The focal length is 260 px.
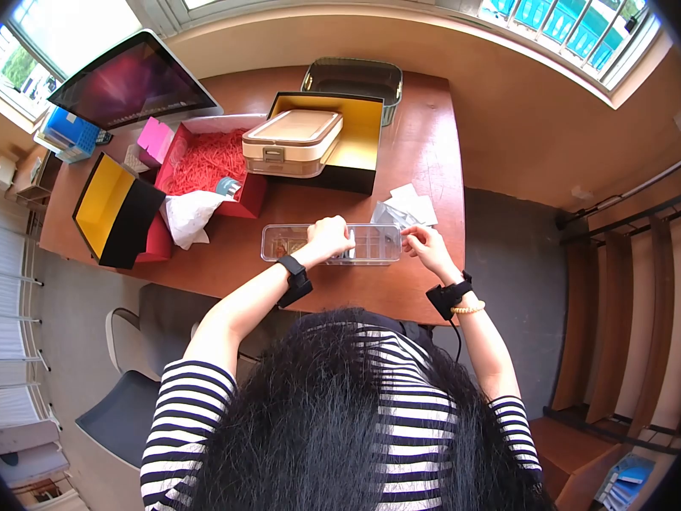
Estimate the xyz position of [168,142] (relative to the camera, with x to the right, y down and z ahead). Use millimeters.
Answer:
(-461, -305, 541)

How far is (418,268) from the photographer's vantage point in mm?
588

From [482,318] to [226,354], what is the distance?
389mm

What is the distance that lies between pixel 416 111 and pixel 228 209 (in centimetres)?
60.1

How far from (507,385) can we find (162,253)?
80.8 centimetres

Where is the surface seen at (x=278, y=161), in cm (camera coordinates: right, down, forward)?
(-10.9, -16.8, 43.6)

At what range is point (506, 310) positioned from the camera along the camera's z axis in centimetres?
130.6

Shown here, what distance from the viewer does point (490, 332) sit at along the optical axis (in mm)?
361

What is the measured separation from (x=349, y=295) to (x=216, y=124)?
1.875ft

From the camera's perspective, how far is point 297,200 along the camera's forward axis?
626 millimetres

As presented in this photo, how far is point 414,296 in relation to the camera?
58.5 centimetres

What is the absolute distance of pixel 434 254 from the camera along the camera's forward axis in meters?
0.452

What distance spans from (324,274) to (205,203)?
315mm

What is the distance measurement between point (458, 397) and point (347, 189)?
514 millimetres

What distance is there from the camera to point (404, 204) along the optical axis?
595 millimetres

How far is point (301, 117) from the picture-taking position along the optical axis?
1.956 feet

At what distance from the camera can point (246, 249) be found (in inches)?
25.81

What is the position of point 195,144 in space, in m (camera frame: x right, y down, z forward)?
(-0.420, -0.322, 0.624)
